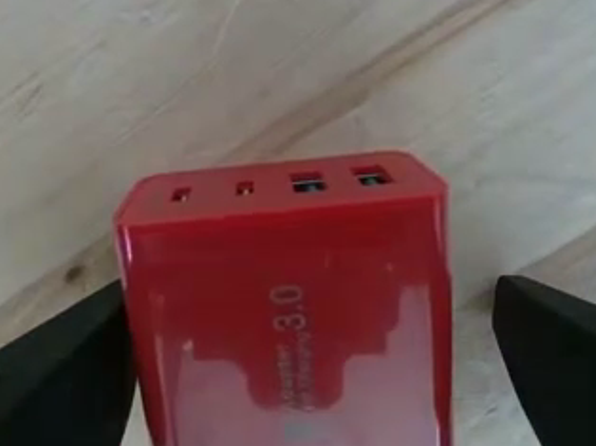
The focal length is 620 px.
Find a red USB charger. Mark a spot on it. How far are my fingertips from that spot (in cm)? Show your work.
Where the fingertips would meet: at (316, 298), depth ≈ 11.0 cm
Red USB charger: at (287, 340), depth ≈ 8.8 cm
Forward = object depth - fingertip depth = 8.8 - 11.0 = -2.2 cm
Right of the fingertips ≈ -0.6 cm
Down from the fingertips ≈ 0.2 cm
Total distance = √(forward² + right² + down²) = √((-2.2)² + (-0.6)² + 0.2²) = 2.3 cm
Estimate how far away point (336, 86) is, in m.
0.10
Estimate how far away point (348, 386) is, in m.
0.09
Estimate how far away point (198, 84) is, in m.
0.10
